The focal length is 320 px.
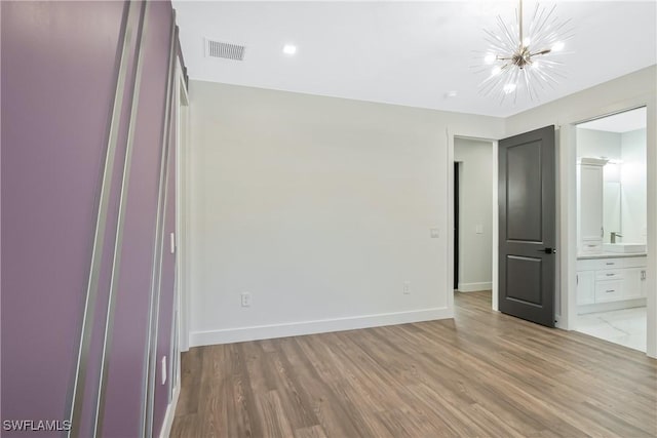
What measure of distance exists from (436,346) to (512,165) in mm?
2545

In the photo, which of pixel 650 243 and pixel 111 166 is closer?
pixel 111 166

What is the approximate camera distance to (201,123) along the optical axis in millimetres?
3141

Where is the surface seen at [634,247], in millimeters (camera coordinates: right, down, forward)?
(4474, 420, 4672)

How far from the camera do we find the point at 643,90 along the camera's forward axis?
2.95 m

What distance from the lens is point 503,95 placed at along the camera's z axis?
11.8 feet

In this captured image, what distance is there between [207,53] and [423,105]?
8.12 feet

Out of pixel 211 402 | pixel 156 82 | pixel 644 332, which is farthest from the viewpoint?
pixel 644 332

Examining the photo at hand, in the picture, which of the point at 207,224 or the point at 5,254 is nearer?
the point at 5,254

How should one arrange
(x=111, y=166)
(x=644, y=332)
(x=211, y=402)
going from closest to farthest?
(x=111, y=166)
(x=211, y=402)
(x=644, y=332)

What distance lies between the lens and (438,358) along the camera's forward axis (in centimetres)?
282

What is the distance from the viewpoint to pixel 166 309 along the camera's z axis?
1921mm

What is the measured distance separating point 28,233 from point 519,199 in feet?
14.9

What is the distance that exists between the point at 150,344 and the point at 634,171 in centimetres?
680

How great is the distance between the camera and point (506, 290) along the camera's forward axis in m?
4.19

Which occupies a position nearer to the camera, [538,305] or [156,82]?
[156,82]

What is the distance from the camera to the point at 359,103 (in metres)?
3.70

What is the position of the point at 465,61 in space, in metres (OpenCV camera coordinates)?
(1.20, -1.38, 2.80)

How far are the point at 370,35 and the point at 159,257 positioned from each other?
2115 millimetres

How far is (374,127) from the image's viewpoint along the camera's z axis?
3.76 meters

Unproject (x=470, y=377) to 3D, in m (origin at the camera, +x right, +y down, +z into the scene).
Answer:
(1.09, 1.22, 2.46)

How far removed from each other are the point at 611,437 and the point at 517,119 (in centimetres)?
360

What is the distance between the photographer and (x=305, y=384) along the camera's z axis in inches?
93.4
